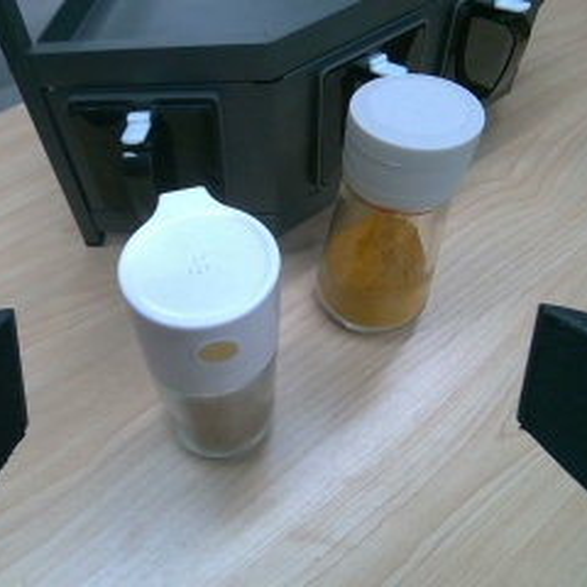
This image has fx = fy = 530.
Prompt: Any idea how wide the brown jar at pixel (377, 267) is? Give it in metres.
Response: Approximately 0.060m.

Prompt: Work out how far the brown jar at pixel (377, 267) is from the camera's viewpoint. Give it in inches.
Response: Approximately 13.2in.

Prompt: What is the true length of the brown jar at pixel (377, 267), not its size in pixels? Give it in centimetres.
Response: Approximately 17.2cm.

